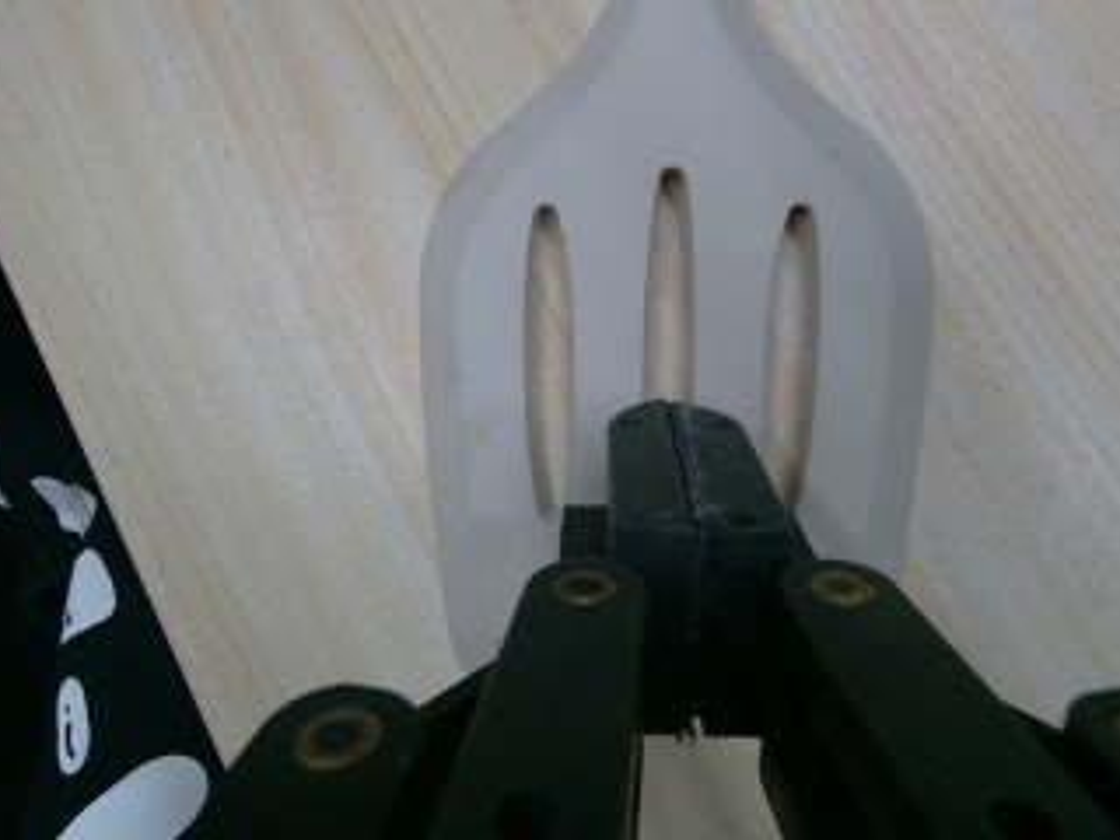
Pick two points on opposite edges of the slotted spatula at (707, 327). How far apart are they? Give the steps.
Real size ≈ 7.7 cm
Edges: (425, 338), (929, 319)
Apparent size = √((929 - 425)² + (338 - 319)²) = 504 px
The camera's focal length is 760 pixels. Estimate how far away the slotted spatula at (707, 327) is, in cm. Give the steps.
Distance = focal length · real size / apparent size = 760 · 7.7 / 504 = 11.6 cm
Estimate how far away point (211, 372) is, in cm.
12.2
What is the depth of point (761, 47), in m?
0.121
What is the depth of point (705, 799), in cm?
10.7
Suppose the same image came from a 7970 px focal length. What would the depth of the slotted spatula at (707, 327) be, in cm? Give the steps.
Distance = focal length · real size / apparent size = 7970 · 7.7 / 504 = 121.8 cm
